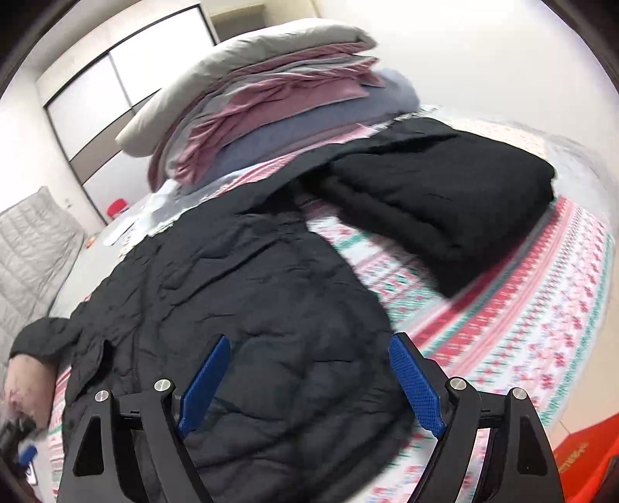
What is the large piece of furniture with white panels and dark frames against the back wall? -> A wardrobe
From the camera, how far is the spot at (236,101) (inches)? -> 20.4 in
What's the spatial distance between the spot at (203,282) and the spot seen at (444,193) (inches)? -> 11.7 in
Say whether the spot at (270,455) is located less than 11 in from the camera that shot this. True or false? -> true
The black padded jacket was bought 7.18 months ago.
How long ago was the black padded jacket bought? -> It was bought 7.18 months ago.
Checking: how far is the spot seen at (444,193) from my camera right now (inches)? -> 7.4 in
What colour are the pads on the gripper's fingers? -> The pads are blue.
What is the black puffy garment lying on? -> It is lying on a bed with a patterned cover.
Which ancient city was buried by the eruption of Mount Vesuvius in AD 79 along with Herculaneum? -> Pompeii
